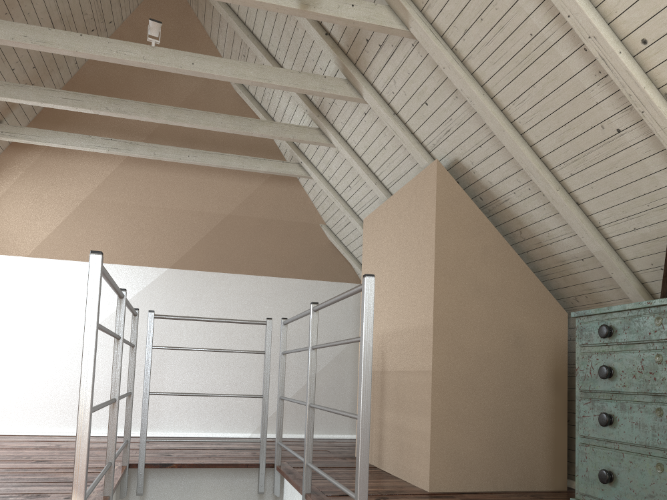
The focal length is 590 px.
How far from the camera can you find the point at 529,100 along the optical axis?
227 cm

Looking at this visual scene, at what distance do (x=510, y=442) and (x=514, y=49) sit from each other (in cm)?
168

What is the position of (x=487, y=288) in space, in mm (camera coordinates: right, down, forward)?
(727, 184, 2777)

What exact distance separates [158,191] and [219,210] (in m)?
0.45

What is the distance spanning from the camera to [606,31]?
184 cm

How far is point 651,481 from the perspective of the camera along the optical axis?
1.64 metres

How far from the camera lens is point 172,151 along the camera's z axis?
156 inches

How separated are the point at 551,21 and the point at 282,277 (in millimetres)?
3175

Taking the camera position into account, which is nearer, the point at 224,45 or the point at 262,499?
the point at 262,499

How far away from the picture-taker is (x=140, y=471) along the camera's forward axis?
3002mm

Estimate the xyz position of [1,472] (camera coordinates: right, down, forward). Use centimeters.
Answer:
(-154, 103, 262)

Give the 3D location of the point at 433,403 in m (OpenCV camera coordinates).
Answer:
(0.45, 0.69, 2.60)

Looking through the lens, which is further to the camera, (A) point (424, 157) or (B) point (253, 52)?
(B) point (253, 52)

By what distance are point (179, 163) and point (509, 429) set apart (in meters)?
2.89

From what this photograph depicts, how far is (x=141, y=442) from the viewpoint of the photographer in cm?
303

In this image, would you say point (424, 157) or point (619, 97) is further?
point (424, 157)

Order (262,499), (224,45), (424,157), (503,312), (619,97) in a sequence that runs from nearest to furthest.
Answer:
(619,97), (503,312), (424,157), (262,499), (224,45)

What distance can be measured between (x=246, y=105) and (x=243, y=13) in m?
0.82

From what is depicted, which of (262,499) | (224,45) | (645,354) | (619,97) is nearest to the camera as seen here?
(645,354)

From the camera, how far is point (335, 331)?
4836 millimetres

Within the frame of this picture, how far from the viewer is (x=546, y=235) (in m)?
2.71

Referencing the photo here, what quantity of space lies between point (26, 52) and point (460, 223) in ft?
8.33

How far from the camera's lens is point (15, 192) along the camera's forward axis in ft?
13.6
